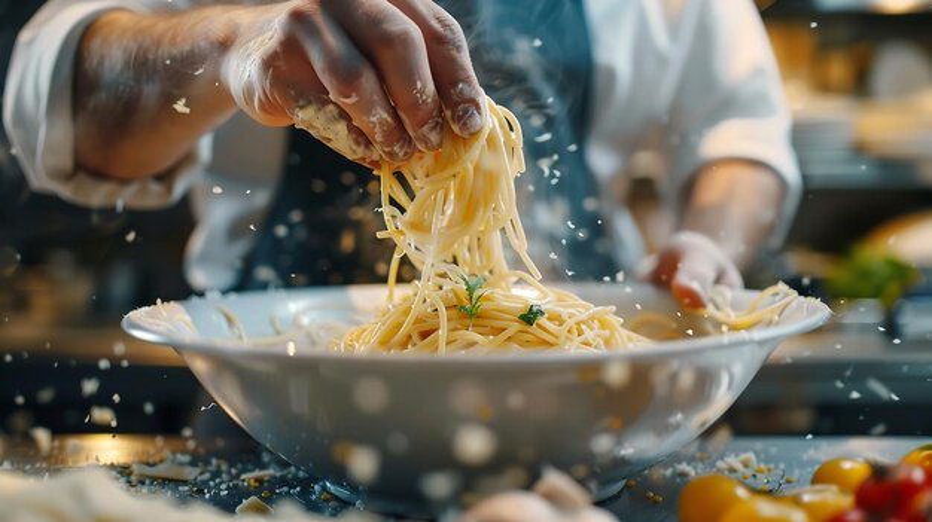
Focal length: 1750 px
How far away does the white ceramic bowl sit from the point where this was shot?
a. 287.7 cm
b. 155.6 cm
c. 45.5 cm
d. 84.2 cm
d

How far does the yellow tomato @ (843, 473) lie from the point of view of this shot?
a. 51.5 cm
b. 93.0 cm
b

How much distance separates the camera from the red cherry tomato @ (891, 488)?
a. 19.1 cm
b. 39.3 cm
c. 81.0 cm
c

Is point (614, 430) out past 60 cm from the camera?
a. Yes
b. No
a

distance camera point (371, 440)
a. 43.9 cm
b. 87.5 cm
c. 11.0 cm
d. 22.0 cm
b

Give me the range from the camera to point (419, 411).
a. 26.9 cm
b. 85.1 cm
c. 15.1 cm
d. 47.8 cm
b

